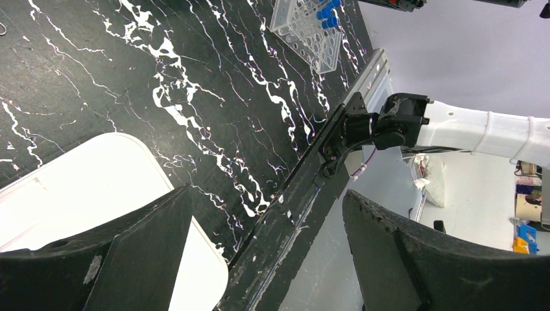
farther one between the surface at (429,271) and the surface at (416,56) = the surface at (416,56)
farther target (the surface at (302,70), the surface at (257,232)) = the surface at (302,70)
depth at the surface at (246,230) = 37.4 centimeters
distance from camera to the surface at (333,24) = 38.8 centimeters
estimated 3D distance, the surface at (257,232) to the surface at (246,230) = 2.3 centimeters
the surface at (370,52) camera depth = 66.9 centimeters
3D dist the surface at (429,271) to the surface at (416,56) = 72.6 centimeters
